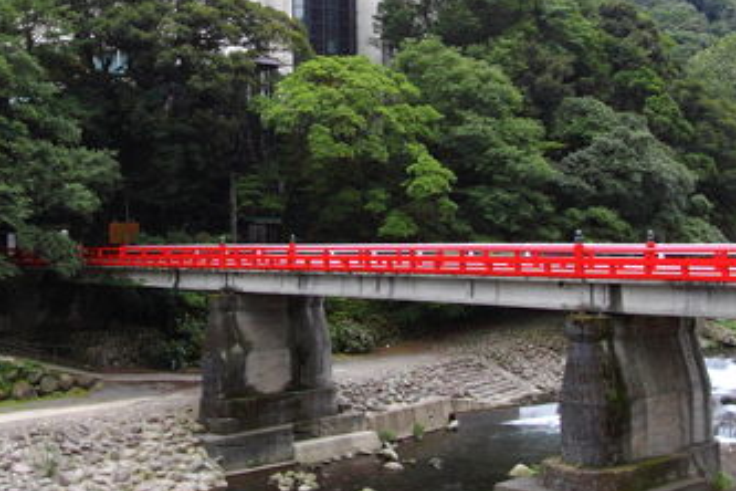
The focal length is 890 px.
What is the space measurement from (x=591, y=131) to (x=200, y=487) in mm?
35836

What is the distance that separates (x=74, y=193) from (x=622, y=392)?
23167 mm

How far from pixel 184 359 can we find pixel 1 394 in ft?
33.0

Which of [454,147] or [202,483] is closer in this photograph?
[202,483]

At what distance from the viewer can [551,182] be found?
166 ft

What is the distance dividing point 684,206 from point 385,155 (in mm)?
21109

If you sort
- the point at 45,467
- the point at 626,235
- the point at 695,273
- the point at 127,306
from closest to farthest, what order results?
the point at 695,273
the point at 45,467
the point at 127,306
the point at 626,235

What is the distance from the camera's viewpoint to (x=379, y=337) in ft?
150

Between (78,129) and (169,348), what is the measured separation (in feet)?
34.6

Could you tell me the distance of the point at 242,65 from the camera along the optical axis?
149 ft

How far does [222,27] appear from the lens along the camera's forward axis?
45.6 meters

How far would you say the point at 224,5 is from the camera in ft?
153

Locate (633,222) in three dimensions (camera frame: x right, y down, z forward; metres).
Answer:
(15.72, -1.41, 52.52)

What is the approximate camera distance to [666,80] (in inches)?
2650

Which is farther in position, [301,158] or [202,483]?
[301,158]

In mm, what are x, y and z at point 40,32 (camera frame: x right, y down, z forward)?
(-16895, -11055, 45703)

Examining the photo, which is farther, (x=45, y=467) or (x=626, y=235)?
(x=626, y=235)

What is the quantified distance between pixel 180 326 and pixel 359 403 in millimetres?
12409

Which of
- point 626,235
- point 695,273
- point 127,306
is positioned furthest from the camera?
point 626,235

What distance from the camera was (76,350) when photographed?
4000 cm

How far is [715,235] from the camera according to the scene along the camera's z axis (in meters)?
54.5

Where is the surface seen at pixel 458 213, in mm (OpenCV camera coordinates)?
(4932, -1779, 48228)

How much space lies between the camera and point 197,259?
32306 mm
